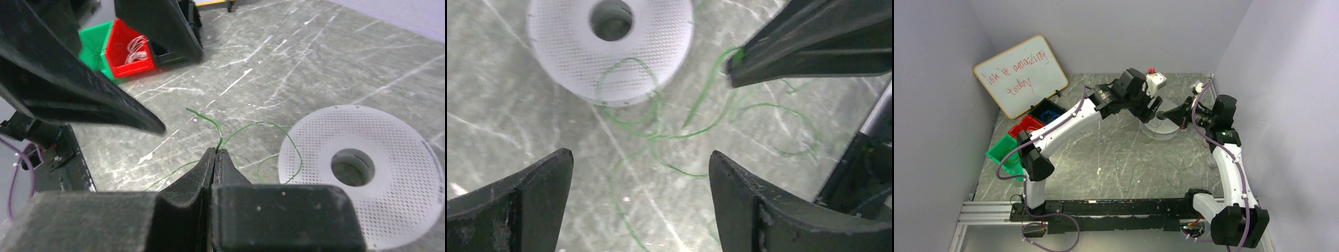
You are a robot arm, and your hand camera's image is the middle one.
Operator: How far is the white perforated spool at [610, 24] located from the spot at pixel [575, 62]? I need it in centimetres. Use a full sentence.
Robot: Measured point to point, the white perforated spool at [610, 24] and the spot at pixel [575, 62] are 10.2 cm apart.
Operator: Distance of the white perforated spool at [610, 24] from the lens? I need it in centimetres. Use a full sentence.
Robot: The depth of the white perforated spool at [610, 24] is 41.7 cm.
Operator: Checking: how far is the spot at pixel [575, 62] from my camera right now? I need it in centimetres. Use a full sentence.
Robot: Measured from the camera, the spot at pixel [575, 62] is 34.7 cm away.
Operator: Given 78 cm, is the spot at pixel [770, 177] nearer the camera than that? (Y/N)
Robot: Y
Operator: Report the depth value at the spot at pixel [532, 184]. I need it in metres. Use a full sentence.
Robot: Along the camera's viewing axis, the spot at pixel [532, 184] is 0.101 m out.
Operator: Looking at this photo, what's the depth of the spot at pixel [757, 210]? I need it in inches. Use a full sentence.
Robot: The range from the camera to the spot at pixel [757, 210] is 3.4 in.
